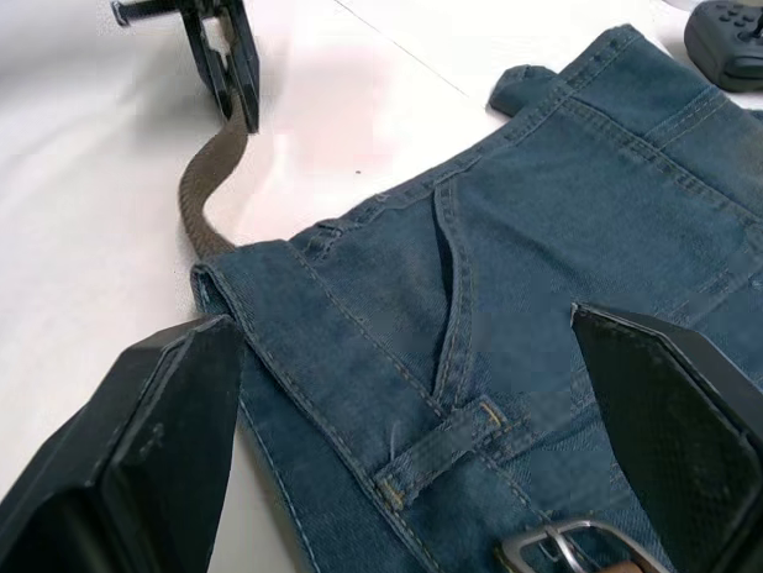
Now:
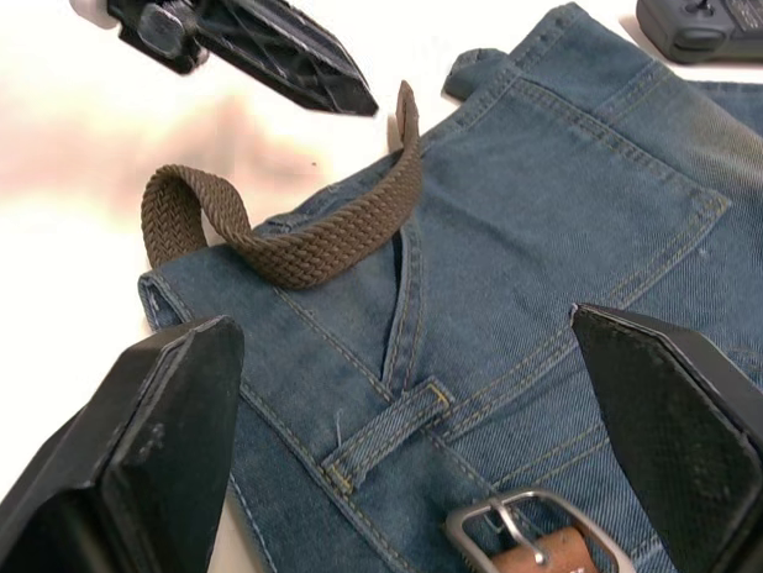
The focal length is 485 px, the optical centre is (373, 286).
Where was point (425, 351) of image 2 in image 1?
[476, 368]
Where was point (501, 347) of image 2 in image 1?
[553, 369]
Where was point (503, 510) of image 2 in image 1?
[559, 539]
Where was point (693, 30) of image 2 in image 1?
[744, 58]
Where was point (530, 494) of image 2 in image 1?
[587, 524]
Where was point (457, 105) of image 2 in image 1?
[504, 121]
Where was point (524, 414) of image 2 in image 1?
[576, 440]
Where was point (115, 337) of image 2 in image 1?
hidden
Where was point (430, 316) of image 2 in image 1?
[481, 333]
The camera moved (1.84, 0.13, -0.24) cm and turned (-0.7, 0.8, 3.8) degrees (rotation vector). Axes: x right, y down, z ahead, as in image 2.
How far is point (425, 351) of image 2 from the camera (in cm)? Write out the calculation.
Match in image 1: (476, 368)
Lens distortion: small
Corrected for the turn = (476, 368) rotated by (0.7, -0.8, -3.8) degrees = (474, 355)
Shift in x = 474 - 425 = 49 px
Pixels from centre = 474 - 373 = 101 px
Depth = (focal length * move right - pixels from centre * move ahead) / shift = (485 * 1.84 - 101 * (-0.24)) / 49 = (892.4 - (-24.24)) / 49 = 916.64 / 49 = 18.7 cm
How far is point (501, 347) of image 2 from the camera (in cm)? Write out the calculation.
Match in image 1: (553, 369)
Lens distortion: small
Corrected for the turn = (553, 369) rotated by (0.7, -0.8, -3.8) degrees = (550, 351)
Shift in x = 550 - 501 = 49 px
Pixels from centre = 550 - 373 = 177 px
Depth = (focal length * move right - pixels from centre * move ahead) / shift = (485 * 1.84 - 177 * (-0.24)) / 49 = (892.4 - (-42.48)) / 49 = 934.88 / 49 = 19.1 cm
